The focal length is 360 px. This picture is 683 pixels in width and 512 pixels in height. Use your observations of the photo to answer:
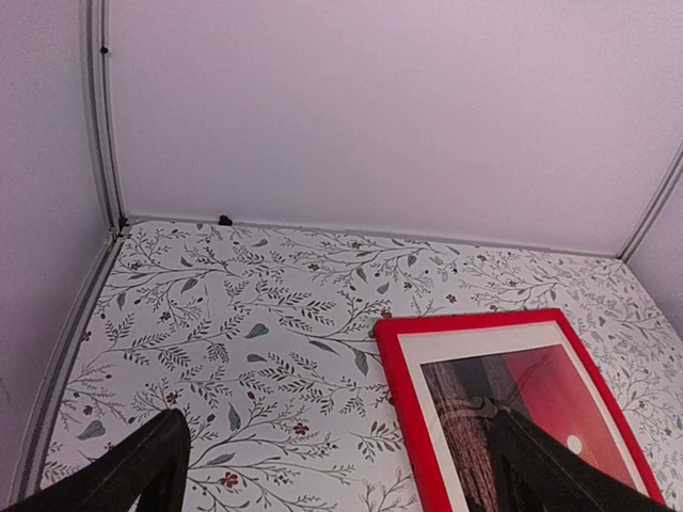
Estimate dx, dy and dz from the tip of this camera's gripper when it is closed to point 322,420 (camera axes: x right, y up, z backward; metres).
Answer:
(-0.016, -0.125, -0.258)

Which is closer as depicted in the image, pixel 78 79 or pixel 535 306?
pixel 78 79

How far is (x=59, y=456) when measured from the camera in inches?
9.69

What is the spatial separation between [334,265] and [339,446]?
0.902 ft

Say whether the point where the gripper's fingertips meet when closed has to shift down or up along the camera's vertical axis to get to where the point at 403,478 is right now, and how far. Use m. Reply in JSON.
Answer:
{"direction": "down", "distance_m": 0.176}

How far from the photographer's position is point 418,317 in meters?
0.474

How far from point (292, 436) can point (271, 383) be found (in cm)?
6.6

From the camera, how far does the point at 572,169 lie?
0.599 meters

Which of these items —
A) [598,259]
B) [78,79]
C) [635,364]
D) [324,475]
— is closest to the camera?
[324,475]

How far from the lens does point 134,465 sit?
0.064m

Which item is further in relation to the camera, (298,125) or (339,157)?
(339,157)

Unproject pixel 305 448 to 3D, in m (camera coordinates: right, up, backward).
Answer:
(-0.032, -0.196, -0.323)

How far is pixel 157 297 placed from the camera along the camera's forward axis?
0.431 meters

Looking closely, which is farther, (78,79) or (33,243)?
(78,79)

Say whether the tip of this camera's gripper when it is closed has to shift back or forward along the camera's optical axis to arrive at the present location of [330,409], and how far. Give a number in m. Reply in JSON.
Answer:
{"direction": "forward", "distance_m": 0.271}

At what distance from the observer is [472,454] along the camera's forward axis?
0.328 m

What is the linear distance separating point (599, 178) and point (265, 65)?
0.678m

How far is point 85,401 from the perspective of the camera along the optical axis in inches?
11.81

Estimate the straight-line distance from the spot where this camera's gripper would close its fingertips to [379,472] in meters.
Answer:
0.282

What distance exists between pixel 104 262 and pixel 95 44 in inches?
12.37

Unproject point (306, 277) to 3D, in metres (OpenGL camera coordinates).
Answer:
(-0.044, -0.038, -0.512)

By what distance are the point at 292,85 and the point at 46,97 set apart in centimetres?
32.5

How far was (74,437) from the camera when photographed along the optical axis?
26.6 centimetres

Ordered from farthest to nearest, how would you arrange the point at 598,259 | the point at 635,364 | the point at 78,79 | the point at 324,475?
the point at 598,259, the point at 635,364, the point at 78,79, the point at 324,475

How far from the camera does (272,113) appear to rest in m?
0.489

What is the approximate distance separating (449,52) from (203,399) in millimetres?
543

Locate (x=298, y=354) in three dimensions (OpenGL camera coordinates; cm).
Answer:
(-4.7, -12.1, -41.0)
